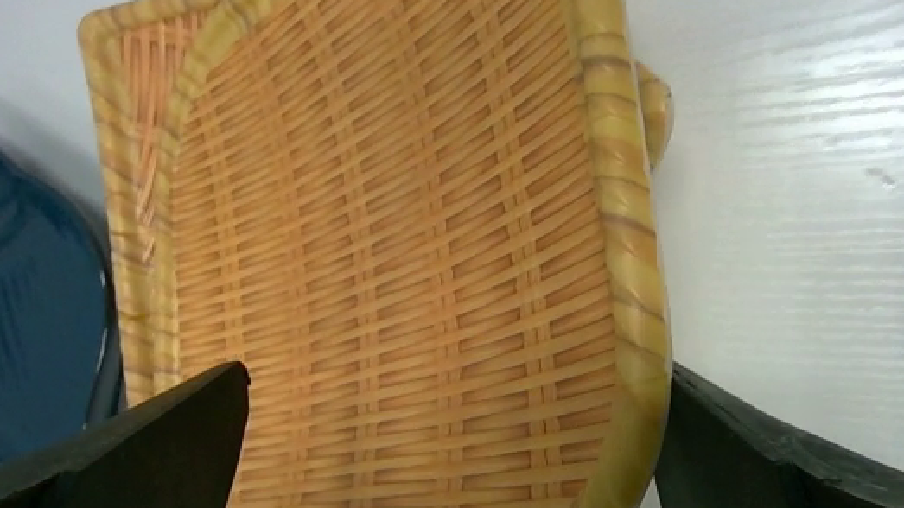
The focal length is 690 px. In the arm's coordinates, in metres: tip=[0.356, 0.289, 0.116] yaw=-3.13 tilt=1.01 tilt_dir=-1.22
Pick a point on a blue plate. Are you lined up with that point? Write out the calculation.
Blue plate: at (16, 358)
Spot straight below the gripper: (479, 372)
Error right in the picture ≈ -0.267 m
Error up in the picture ≈ -0.003 m
Picture right, in the arm's axes = (cos(yaw), sin(yaw)) = (cos(-3.13), sin(-3.13)) = (-1.000, -0.012)
Picture up, in the arm's axes = (-sin(yaw), cos(yaw)) = (0.012, -1.000)
Move = error right * picture right + error up * picture up = -0.267 * (-1.000, -0.012) + (-0.003) * (0.012, -1.000) = (0.267, 0.006) m
Goal = tip + move = (0.356, 0.289) + (0.267, 0.006) = (0.623, 0.295) m
Length of the move = sqrt(0.267^2 + 0.006^2) = 0.267 m
Lined up (within 0.02 m)? 0.267 >= 0.02, so no
